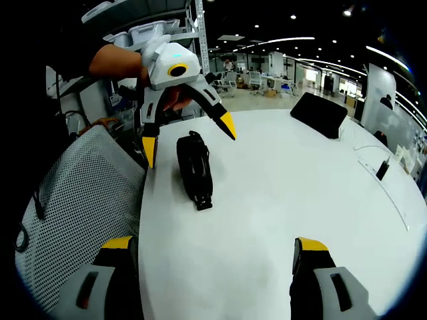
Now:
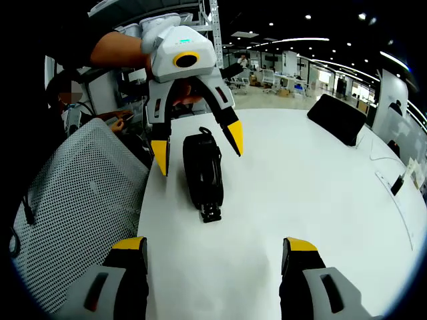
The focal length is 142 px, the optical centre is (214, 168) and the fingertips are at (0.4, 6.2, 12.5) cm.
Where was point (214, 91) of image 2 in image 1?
[202, 92]
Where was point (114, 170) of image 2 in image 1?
[115, 173]
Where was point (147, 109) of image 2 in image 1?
[141, 111]
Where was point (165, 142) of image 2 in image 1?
[153, 139]
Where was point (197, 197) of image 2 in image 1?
[190, 187]
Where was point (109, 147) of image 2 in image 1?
[109, 152]
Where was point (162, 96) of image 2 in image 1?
[154, 101]
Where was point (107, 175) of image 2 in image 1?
[109, 177]
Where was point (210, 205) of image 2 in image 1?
[202, 195]
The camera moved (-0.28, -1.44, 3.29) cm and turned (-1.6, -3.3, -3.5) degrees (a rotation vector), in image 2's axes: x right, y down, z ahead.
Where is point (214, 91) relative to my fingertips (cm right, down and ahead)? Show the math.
Same point in image 1: (202, 92)
Lens distortion: too large to triangulate
Depth by eye ≈ 17.1 cm
Right of the camera ≈ 0.0 cm
Down from the camera ≈ -10.5 cm
Offset = (right, down, depth) - fingertips = (0.0, -10.5, 17.1) - (0.4, 6.2, 12.5) = (-0.4, -16.7, 4.6) cm
Would closing now pinch that exact spot? no
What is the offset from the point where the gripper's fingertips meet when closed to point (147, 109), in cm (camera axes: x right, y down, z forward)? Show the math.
Same point in image 1: (141, 111)
Lens distortion: too large to triangulate
Depth by eye ≈ 16.5 cm
Right of the camera ≈ -9.2 cm
Down from the camera ≈ -8.2 cm
Offset = (right, down, depth) - fingertips = (-9.2, -8.2, 16.5) - (0.4, 6.2, 12.5) = (-9.6, -14.4, 4.0) cm
Would closing now pinch that exact spot? no
